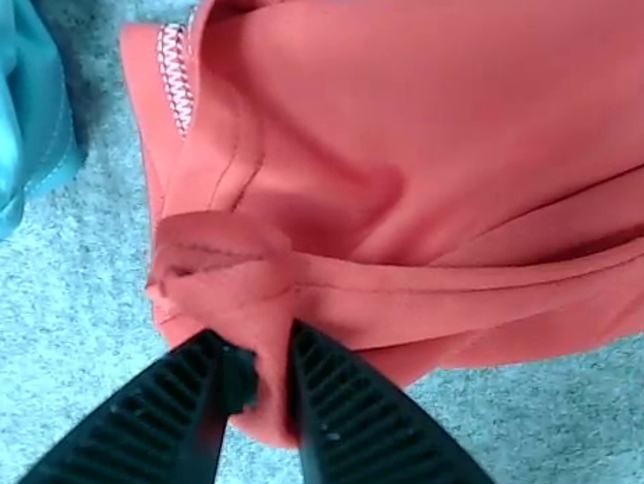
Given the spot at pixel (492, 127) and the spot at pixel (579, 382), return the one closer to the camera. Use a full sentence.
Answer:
Out of the spot at pixel (492, 127) and the spot at pixel (579, 382), closest to the camera is the spot at pixel (492, 127).
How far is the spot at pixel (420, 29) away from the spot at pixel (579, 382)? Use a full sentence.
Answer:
The straight-line distance between the spot at pixel (420, 29) and the spot at pixel (579, 382) is 0.143 m.
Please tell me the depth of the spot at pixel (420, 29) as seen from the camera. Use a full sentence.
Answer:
By my estimate, the spot at pixel (420, 29) is 0.148 m from the camera.
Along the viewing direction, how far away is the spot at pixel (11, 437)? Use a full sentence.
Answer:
The spot at pixel (11, 437) appears at a camera distance of 0.226 m.
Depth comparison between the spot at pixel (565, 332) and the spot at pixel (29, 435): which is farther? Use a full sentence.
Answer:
Depth comparison of the spot at pixel (565, 332) and the spot at pixel (29, 435): the farther is the spot at pixel (29, 435).
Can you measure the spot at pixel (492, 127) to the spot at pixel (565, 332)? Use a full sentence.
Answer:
In the real scene, the spot at pixel (492, 127) and the spot at pixel (565, 332) are separated by 0.071 m, point to point.
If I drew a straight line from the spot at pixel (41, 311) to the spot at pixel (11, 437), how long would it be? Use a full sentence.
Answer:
distance from the spot at pixel (41, 311) to the spot at pixel (11, 437) is roughly 0.060 m
